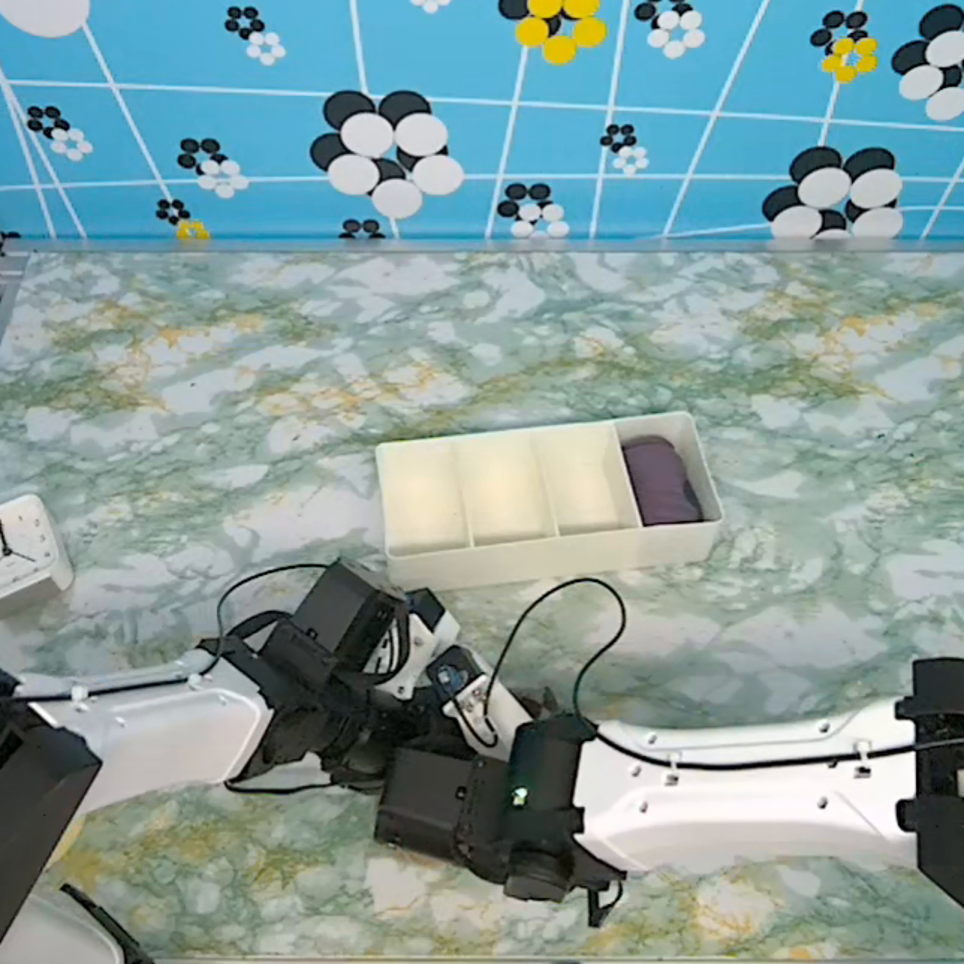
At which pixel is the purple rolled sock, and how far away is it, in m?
(660, 481), 0.970 m
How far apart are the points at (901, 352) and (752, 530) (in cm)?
28.6
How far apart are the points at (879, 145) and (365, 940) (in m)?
0.903
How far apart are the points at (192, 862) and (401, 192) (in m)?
0.695
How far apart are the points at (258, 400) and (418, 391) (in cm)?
16.0
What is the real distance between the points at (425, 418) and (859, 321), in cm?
47.3
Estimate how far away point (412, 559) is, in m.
0.929
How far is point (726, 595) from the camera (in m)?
0.959
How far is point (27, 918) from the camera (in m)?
0.539
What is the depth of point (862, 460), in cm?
104.7
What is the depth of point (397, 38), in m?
1.071
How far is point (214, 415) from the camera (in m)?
1.087
